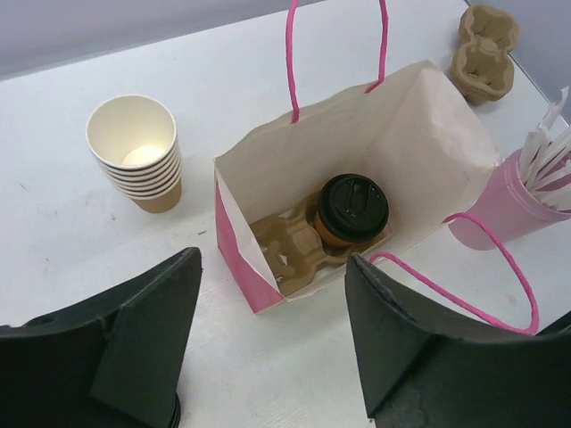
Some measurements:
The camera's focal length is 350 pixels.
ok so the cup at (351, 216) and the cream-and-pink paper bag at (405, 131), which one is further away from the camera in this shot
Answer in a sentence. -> The cup, it's more distant.
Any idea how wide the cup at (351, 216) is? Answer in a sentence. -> I'd put it at 8.6 centimeters.
